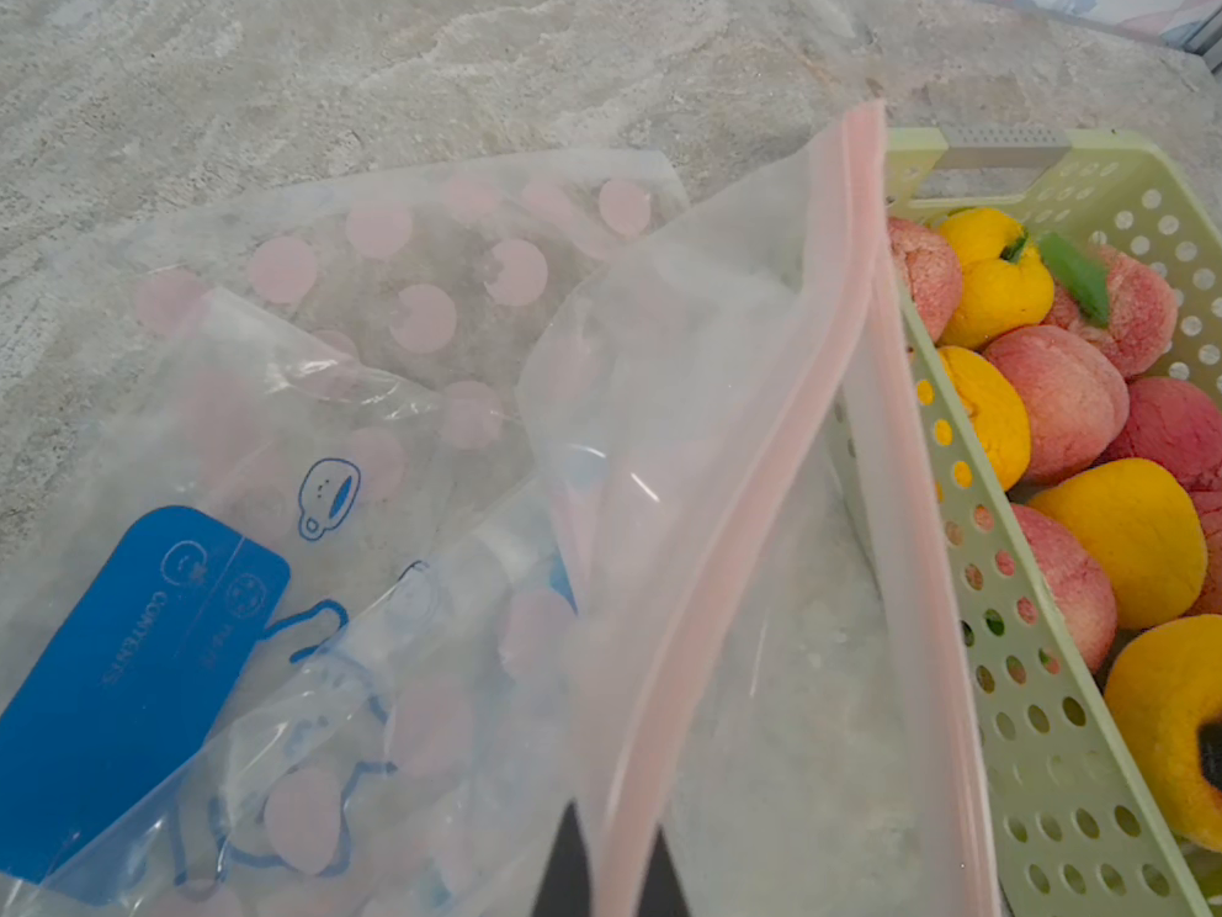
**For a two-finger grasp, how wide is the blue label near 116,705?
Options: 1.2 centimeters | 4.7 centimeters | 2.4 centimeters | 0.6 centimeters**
4.7 centimeters

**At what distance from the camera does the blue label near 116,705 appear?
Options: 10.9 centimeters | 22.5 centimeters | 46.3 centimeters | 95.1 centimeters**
22.5 centimeters

